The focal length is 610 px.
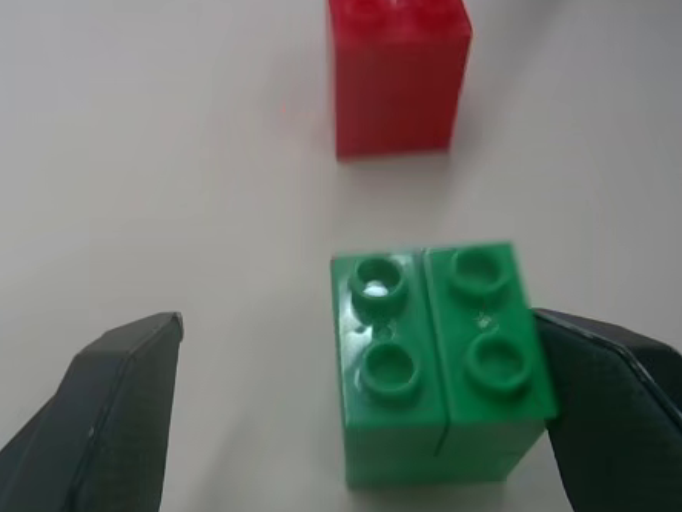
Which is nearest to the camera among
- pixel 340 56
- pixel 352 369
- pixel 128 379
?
pixel 128 379

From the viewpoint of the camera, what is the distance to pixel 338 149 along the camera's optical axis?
17.2 cm

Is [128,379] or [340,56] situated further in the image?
[340,56]

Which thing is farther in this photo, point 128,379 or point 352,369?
point 352,369

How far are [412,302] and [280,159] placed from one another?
3.44 inches

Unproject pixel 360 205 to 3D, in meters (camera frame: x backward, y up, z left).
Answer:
(-0.167, 0.014, -0.005)

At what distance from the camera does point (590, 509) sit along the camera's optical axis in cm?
8.3

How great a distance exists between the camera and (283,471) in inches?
4.82

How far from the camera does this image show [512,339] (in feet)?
0.312

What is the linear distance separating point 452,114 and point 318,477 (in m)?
0.099

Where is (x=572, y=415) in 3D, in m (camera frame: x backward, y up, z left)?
(-0.088, -0.023, -0.033)

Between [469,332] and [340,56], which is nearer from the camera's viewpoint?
[469,332]

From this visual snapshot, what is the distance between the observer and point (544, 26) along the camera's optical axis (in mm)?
202

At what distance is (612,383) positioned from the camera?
78 mm

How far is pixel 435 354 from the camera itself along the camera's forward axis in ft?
0.323

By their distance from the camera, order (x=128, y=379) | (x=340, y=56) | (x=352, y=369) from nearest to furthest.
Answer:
1. (x=128, y=379)
2. (x=352, y=369)
3. (x=340, y=56)

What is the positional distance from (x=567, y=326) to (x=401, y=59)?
0.282 feet

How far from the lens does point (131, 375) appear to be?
0.234 feet

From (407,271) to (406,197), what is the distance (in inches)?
2.56

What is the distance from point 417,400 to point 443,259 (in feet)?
0.083

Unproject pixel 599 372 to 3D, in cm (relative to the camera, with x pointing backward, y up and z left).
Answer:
(-8.1, -1.5, -3.3)

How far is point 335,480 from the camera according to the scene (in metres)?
0.121

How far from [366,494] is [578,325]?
55 millimetres
